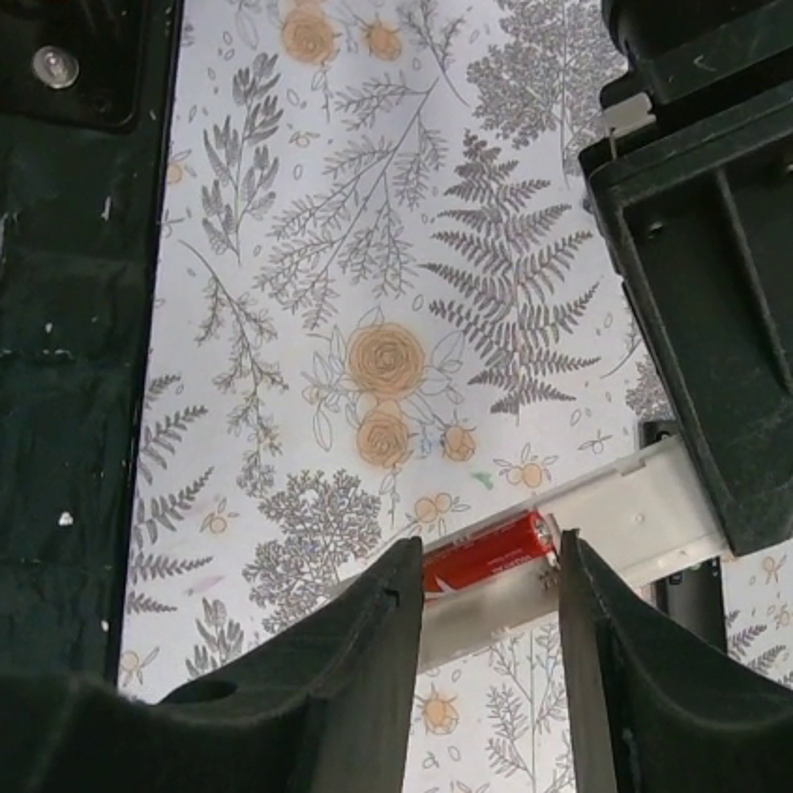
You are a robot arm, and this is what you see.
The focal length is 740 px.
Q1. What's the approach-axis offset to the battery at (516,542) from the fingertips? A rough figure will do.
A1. Measured along the approach axis, the fingertips are short of the battery at (516,542) by 14 mm.

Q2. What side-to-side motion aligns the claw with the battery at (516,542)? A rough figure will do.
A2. Centering the tool tip on the battery at (516,542) calls for a sideways translation of 6 mm right.

